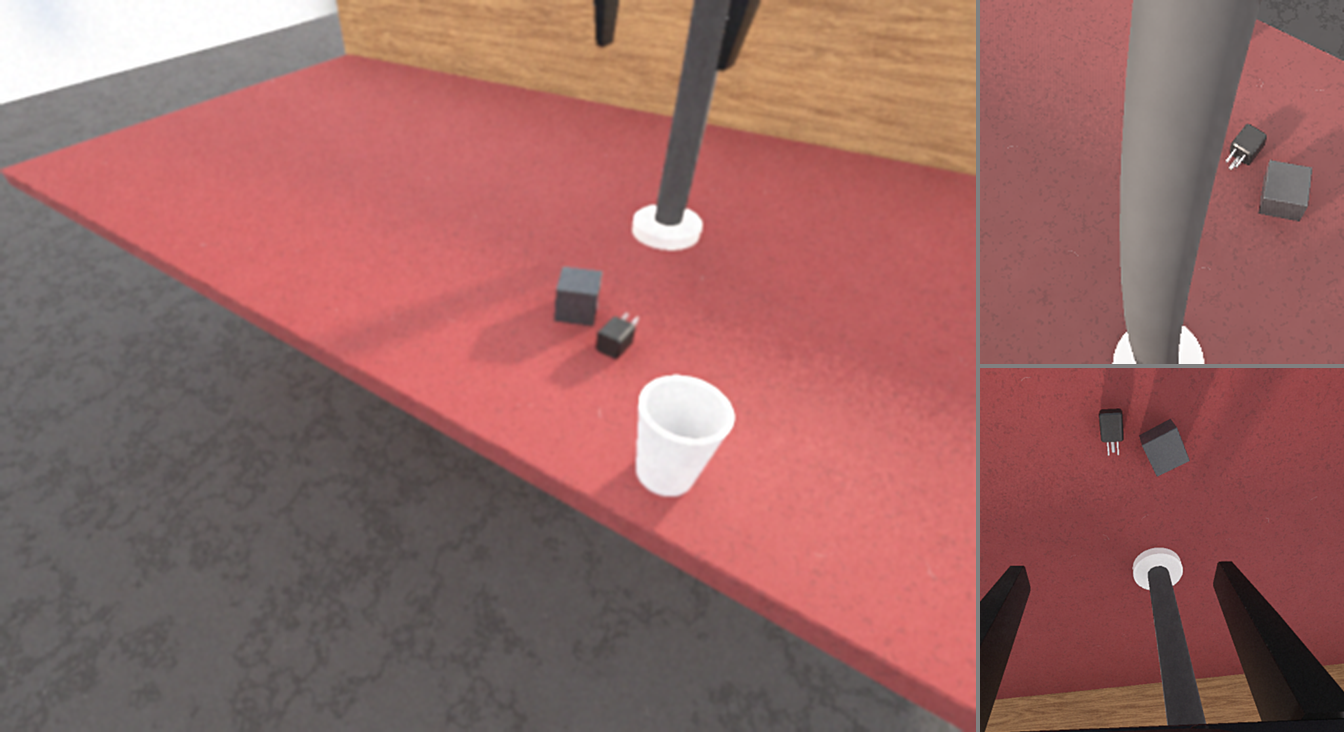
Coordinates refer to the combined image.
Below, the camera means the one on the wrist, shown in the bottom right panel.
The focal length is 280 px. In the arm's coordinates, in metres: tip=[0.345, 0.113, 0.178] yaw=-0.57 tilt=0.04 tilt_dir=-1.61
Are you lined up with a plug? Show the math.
Plug: at (1111, 426)
Spot straight below the gripper: (1116, 434)
Offset right in the image: about -0.006 m
Offset up in the image: about 0.009 m
Image right, in the arm's axes = (cos(yaw), sin(yaw)) = (cos(-0.57), sin(-0.57)) = (0.842, -0.540)
Image up, in the arm's axes = (-sin(yaw), cos(yaw)) = (0.540, 0.842)
Move = offset right * image right + offset up * image up = -0.006 * (0.842, -0.540) + 0.009 * (0.540, 0.842) = (0.000, 0.011) m
Goal = tip + move = (0.345, 0.113) + (0.000, 0.011) = (0.345, 0.124) m
Distance to move = sqrt(0.000^2 + 0.011^2) = 0.011 m
Lined up (within 0.02 m)? 0.011 < 0.02, so yes
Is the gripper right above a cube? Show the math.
Cube: at (1163, 447)
Spot straight below the gripper: (1116, 434)
Offset right in the image: about 0.057 m
Offset up in the image: about -0.012 m
Image right, in the arm's axes = (cos(yaw), sin(yaw)) = (cos(-0.57), sin(-0.57)) = (0.842, -0.540)
Image up, in the arm's axes = (-sin(yaw), cos(yaw)) = (0.540, 0.842)
Move = offset right * image right + offset up * image up = 0.057 * (0.842, -0.540) + (-0.012) * (0.540, 0.842) = (0.042, -0.041) m
Goal = tip + move = (0.345, 0.113) + (0.042, -0.041) = (0.387, 0.072) m
Distance to move = sqrt(0.042^2 + (-0.041)^2) = 0.059 m
Lined up (within 0.02 m)? 0.059 >= 0.02, so no
